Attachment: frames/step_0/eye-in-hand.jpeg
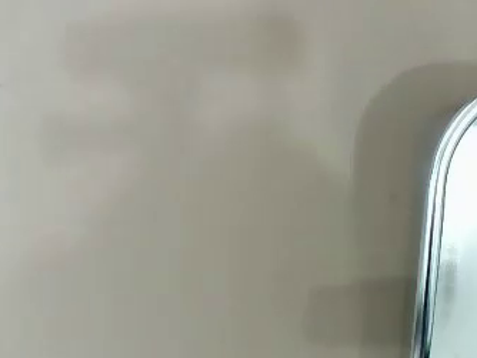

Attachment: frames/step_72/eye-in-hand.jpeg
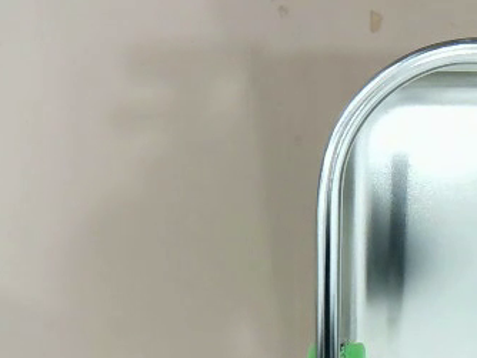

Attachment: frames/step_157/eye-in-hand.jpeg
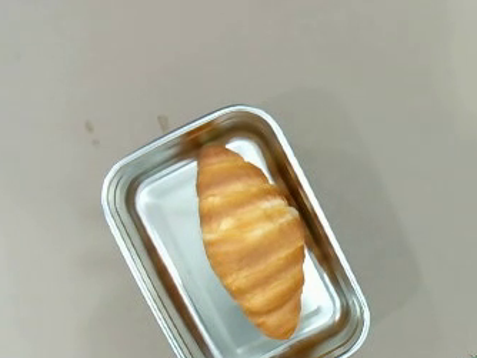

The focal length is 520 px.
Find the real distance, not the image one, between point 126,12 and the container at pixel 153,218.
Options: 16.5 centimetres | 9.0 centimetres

16.5 centimetres

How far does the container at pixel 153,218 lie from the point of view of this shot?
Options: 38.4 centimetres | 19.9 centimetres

38.4 centimetres

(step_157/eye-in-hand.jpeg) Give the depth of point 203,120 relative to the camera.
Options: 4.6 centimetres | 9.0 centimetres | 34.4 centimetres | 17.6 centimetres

34.4 centimetres

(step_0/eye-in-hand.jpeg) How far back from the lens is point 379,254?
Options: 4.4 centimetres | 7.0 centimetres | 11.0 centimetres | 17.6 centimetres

17.6 centimetres

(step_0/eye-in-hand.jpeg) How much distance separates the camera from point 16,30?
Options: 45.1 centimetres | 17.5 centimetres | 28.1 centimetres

17.5 centimetres

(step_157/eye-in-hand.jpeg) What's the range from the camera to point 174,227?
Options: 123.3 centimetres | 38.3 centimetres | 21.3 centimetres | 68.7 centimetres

38.3 centimetres

